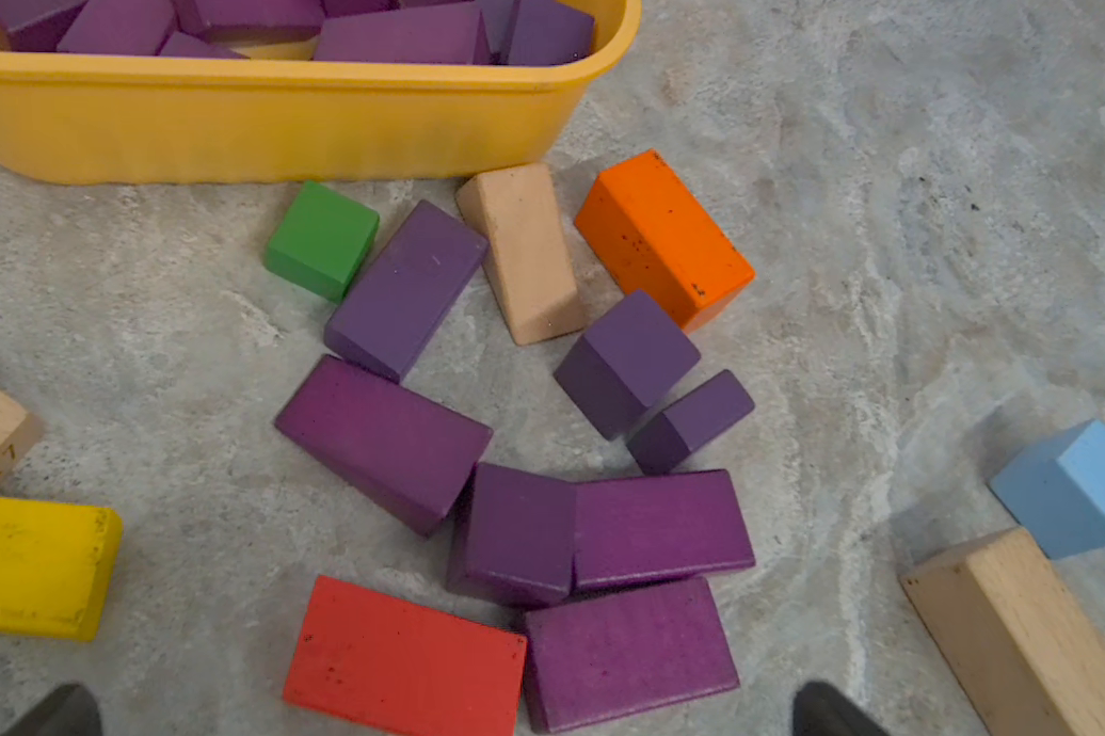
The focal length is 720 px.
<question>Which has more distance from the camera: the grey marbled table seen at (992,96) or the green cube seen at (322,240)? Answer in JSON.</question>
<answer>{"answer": "grey marbled table"}</answer>
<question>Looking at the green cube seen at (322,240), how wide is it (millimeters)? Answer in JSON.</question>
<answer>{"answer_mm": 30}</answer>
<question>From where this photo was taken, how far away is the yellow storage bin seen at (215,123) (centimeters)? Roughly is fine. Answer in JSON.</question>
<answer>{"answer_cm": 22}</answer>
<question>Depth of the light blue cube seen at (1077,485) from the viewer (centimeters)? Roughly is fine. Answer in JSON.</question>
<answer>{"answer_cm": 24}</answer>
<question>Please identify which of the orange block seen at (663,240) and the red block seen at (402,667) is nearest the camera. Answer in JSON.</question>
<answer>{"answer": "red block"}</answer>
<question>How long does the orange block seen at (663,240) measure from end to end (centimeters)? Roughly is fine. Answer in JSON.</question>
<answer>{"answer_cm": 6}</answer>
